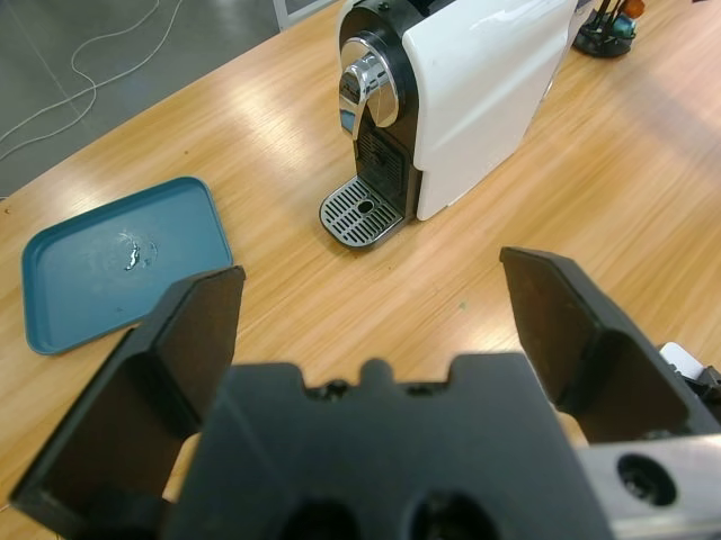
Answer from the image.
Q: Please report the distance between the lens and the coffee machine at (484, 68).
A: Roughly 0.255 m from the viewpoint.
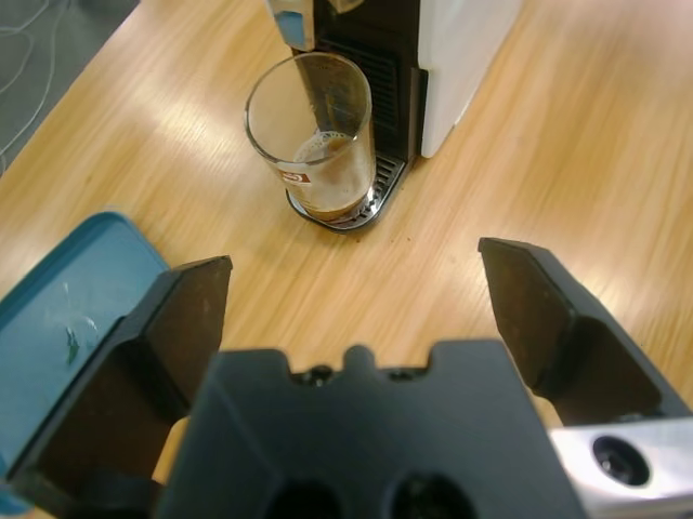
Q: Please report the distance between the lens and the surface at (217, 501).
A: Roughly 0.040 m from the viewpoint.
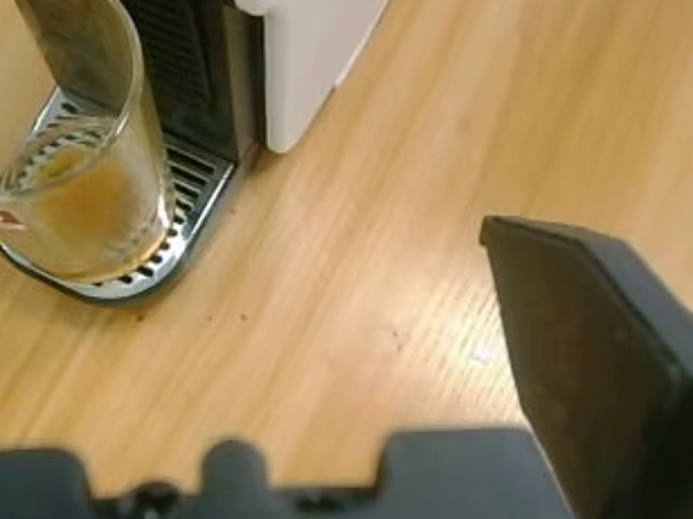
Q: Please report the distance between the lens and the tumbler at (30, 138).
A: Roughly 0.250 m from the viewpoint.
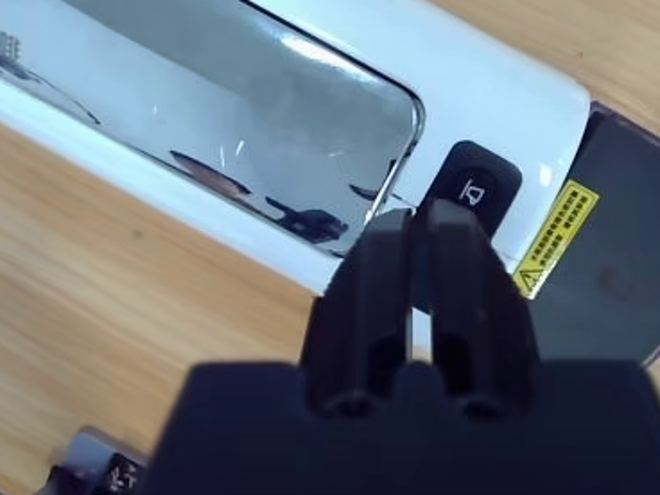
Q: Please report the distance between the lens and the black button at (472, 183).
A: Roughly 0.131 m from the viewpoint.
